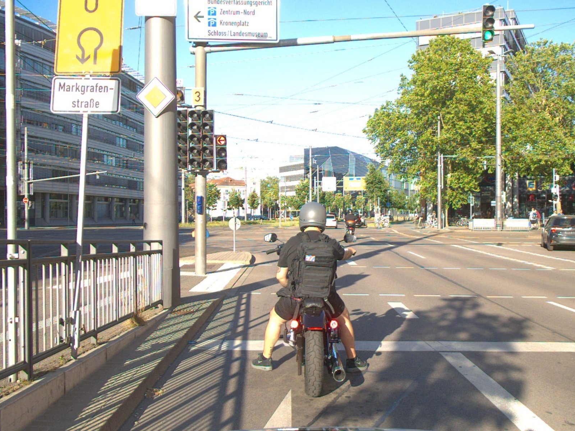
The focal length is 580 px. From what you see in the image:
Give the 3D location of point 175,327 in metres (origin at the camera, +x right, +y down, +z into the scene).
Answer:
(-1.39, 1.32, 7.24)

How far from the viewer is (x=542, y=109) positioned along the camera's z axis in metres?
70.2

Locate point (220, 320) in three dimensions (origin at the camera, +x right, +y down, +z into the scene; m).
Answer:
(-0.95, 1.42, 8.28)

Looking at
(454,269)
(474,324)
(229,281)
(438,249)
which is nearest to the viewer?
(474,324)

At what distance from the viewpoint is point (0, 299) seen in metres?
3.82

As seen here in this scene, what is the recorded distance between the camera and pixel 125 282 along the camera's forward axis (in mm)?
6496

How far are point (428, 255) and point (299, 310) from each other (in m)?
16.4

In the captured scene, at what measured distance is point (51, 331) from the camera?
4674 millimetres

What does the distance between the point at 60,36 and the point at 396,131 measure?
61.3 m

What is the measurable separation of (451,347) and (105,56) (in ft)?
15.9

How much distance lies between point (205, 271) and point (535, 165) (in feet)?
177

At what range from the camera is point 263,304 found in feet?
32.1

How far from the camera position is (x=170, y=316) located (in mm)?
7907

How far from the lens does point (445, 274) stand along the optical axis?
14.9m

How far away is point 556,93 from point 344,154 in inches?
1170

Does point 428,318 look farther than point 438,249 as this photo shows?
No

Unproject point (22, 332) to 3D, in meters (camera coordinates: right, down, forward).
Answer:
(-1.85, 0.78, 4.13)

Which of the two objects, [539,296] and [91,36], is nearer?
[91,36]

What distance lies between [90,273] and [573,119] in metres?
61.4

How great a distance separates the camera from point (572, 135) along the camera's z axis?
65446mm

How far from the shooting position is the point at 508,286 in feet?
41.2

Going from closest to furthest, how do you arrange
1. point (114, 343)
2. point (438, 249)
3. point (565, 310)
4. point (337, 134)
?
point (114, 343) → point (565, 310) → point (438, 249) → point (337, 134)

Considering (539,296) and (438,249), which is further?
(438,249)
